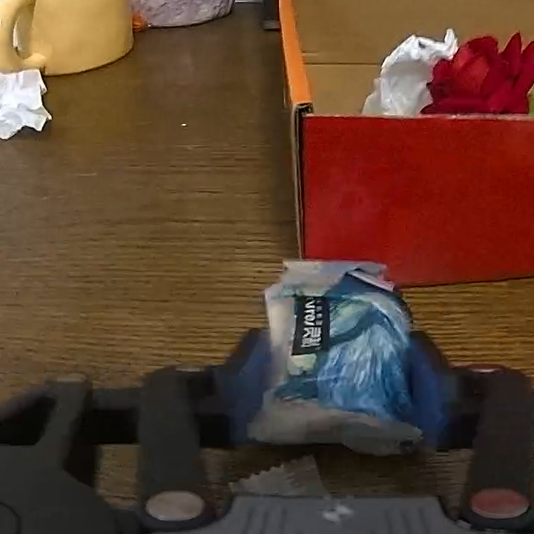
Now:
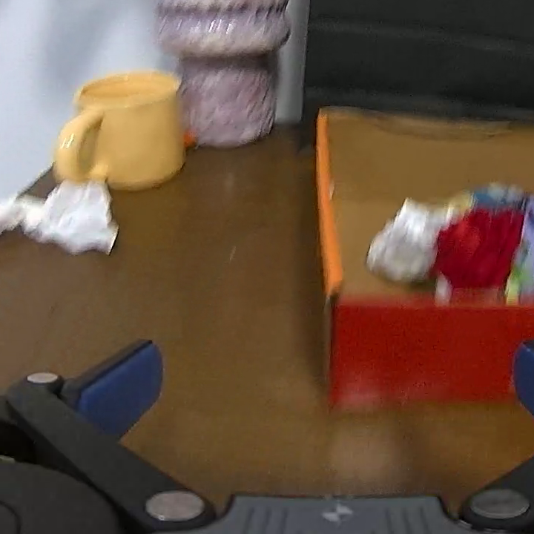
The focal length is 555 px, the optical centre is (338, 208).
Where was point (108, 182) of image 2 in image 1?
[46, 70]
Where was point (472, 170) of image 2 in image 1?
[463, 19]
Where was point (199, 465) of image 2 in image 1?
[134, 372]
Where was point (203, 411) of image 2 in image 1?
[141, 301]
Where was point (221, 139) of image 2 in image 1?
[175, 18]
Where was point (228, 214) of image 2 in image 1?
[181, 87]
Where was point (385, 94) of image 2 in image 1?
out of view
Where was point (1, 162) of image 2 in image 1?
out of view
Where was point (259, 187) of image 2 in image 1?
[217, 59]
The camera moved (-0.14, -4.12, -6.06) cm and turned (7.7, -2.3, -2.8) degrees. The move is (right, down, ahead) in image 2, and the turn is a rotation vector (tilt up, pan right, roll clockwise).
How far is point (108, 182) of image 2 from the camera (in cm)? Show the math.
In image 1: (46, 70)
Lens distortion: too large to triangulate
Estimated depth: about 43.9 cm
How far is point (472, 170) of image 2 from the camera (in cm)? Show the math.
In image 1: (463, 19)
Lens distortion: too large to triangulate
Estimated depth: about 43.7 cm
